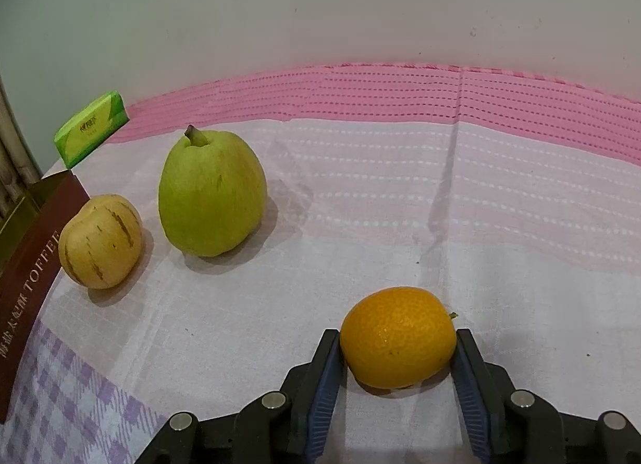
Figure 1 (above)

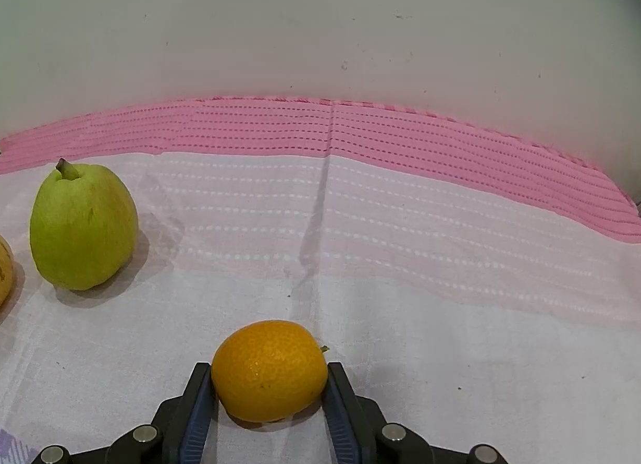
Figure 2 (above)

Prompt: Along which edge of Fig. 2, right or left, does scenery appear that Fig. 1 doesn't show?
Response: Right

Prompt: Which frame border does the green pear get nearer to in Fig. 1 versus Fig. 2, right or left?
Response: Right

